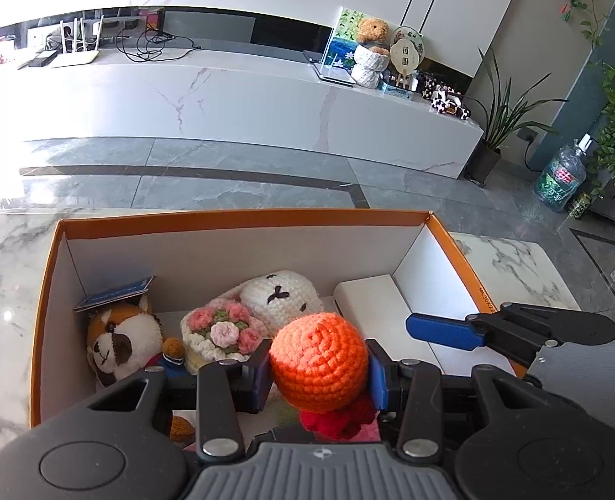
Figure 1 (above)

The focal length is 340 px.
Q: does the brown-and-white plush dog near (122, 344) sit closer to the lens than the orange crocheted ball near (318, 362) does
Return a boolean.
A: false
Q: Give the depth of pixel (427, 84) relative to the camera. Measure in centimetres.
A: 141.6
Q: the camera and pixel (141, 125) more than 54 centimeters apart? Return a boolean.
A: true
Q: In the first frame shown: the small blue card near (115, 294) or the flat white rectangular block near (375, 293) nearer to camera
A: small blue card
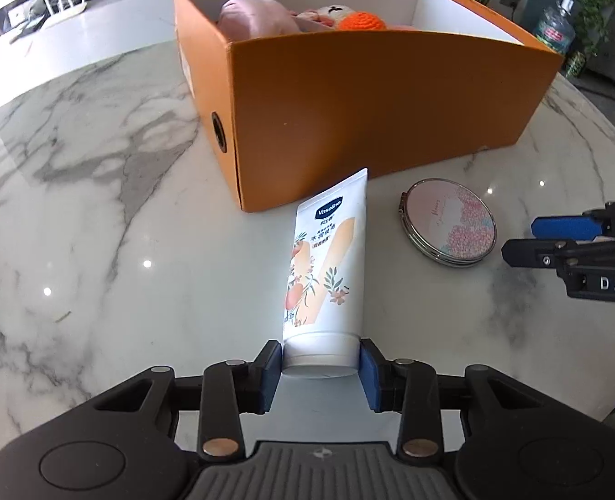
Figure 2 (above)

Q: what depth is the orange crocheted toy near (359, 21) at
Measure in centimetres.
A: 23.0
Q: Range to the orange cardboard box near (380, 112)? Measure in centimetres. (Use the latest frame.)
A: 19.3
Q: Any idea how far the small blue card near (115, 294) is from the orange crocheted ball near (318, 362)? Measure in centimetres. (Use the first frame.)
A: 16.9
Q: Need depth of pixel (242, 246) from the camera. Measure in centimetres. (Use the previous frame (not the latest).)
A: 24.3
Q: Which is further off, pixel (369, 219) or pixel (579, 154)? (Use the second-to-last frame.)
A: pixel (579, 154)
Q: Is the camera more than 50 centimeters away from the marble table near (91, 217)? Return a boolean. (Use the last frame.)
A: false
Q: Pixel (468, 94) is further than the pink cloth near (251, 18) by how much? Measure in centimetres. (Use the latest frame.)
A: 6.4
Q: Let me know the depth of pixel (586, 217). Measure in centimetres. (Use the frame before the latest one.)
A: 204.9
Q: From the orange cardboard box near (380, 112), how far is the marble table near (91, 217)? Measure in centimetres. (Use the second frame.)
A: 21.2
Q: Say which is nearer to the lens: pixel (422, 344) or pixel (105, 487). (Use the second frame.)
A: pixel (105, 487)
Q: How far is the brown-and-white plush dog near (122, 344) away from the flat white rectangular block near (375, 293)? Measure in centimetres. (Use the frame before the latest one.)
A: 22.3
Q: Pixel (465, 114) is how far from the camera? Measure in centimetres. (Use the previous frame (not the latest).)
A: 136.1
